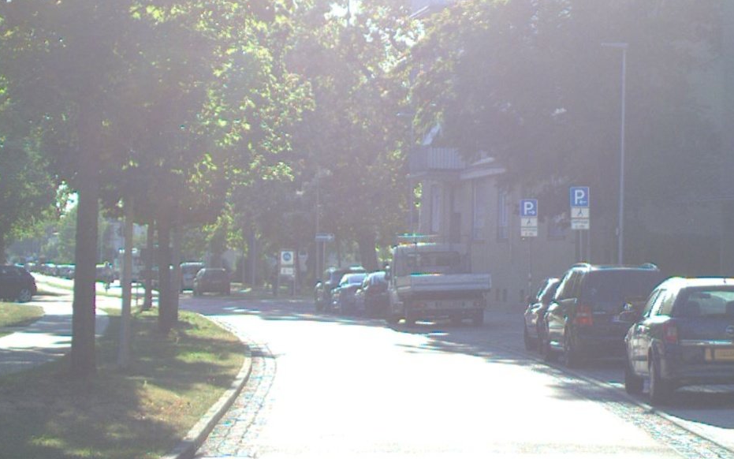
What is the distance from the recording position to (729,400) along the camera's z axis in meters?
31.5

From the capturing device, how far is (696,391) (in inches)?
1313

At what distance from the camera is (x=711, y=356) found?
31.4 metres

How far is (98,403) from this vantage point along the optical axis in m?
26.1

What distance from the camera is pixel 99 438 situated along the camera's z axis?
2252 cm

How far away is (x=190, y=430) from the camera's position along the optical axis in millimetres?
24097

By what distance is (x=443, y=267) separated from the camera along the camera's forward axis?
6980 cm
